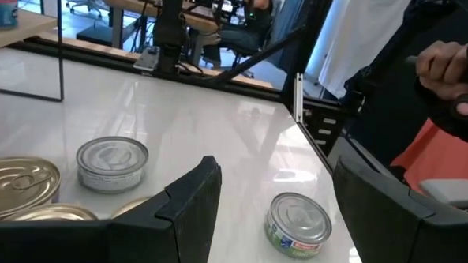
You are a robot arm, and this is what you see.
Distance from the fingertips to the silver-lidded tin at (x=112, y=157): 30.2 centimetres.
Distance from the fingertips to the gold lid at (x=28, y=174): 29.0 centimetres.
